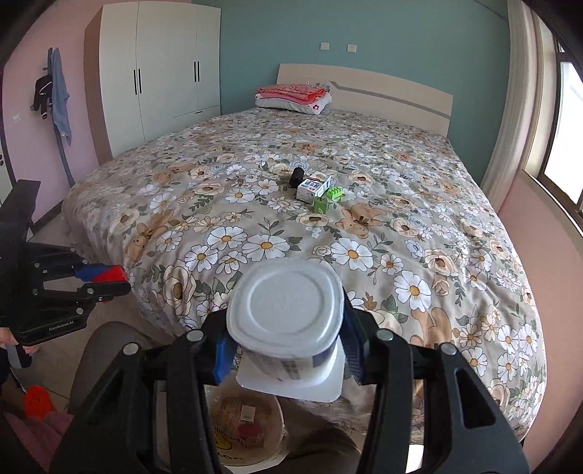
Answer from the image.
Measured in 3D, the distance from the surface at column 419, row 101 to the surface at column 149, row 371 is 232.2 centimeters.
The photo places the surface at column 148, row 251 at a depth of 39.6 centimeters.
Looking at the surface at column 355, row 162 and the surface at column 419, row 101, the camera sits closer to the surface at column 355, row 162.
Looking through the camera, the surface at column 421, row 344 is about 26.2 centimeters away.
